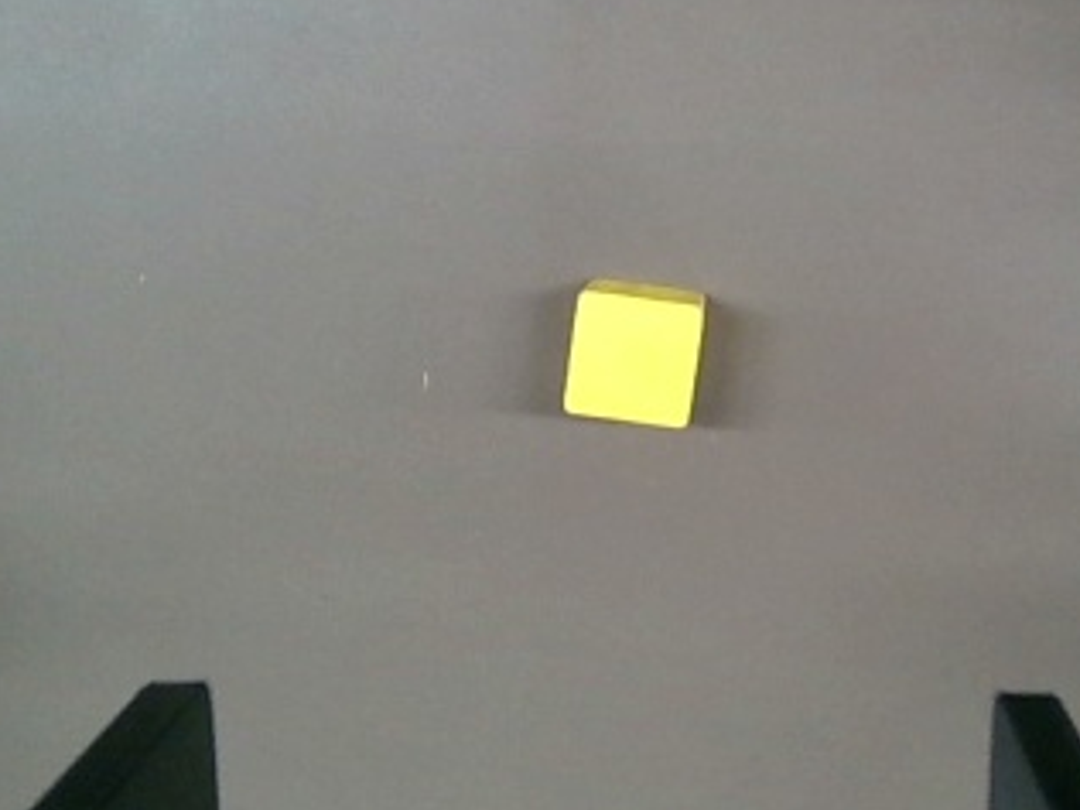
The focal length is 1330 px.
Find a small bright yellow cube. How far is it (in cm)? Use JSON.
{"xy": [637, 333], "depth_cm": 52.1}
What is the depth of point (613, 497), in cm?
57.5
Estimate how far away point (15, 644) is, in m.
0.59
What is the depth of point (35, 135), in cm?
56.9
